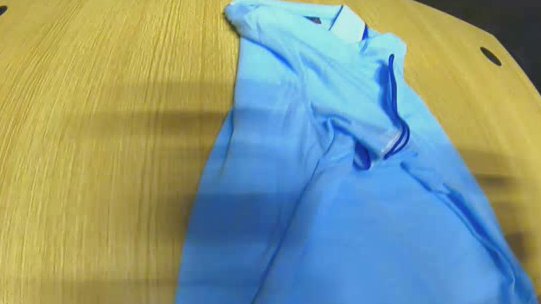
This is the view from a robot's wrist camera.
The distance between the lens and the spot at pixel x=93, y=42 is 28.8 centimeters.
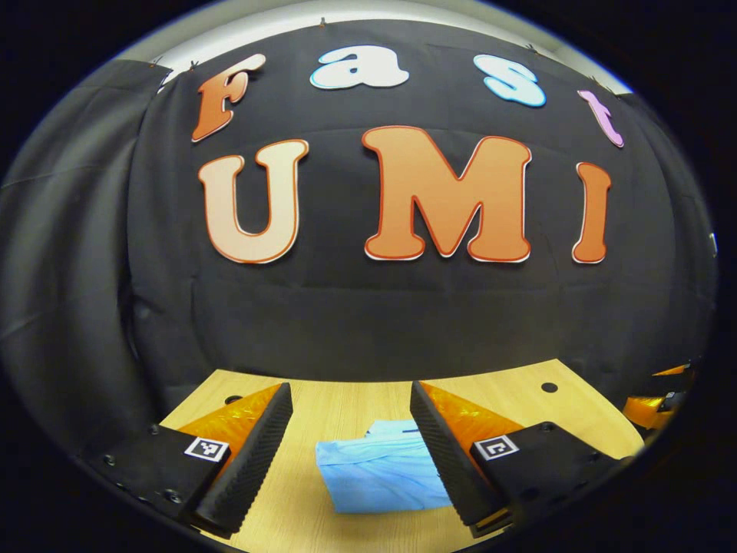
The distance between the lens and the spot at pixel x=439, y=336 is 53.7 centimeters.
